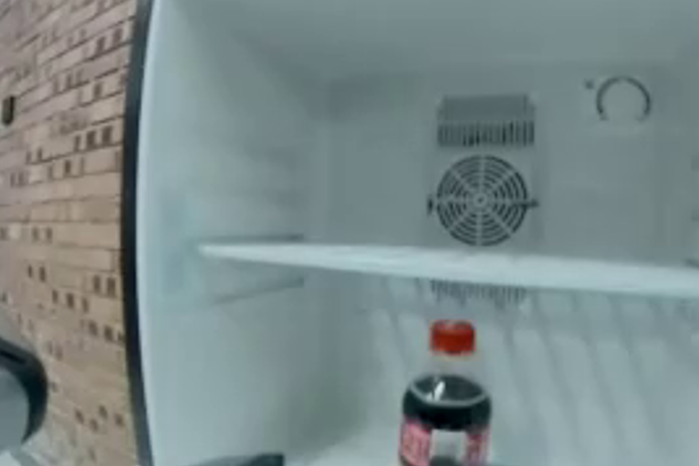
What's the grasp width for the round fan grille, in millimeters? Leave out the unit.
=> 81
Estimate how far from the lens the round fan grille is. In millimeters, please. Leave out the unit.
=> 334
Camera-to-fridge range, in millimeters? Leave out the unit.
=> 297
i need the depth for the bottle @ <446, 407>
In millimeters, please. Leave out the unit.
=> 234
